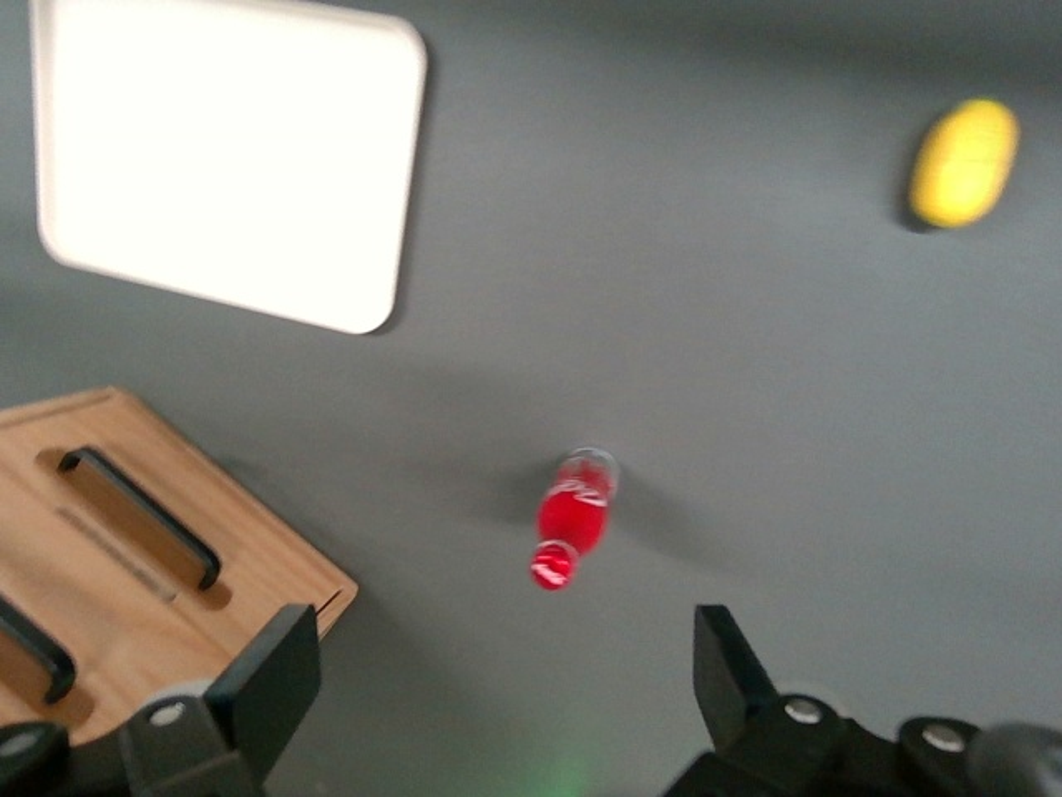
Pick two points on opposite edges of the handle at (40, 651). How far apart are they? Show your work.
Real size ≈ 6.8 cm
Edges: (12, 605), (66, 692)
Size in pixels = sqrt((66 - 12)^2 + (692 - 605)^2) = 102 px
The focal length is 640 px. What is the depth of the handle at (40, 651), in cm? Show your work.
Distance from the camera = focal length * real size / size in pixels = 640 * 6.8 / 102 = 42.7 cm
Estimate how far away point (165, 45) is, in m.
0.575
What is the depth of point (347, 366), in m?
0.621
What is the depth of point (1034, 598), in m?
0.550
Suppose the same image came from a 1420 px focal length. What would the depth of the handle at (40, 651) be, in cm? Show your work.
Distance from the camera = focal length * real size / size in pixels = 1420 * 6.8 / 102 = 94.7 cm
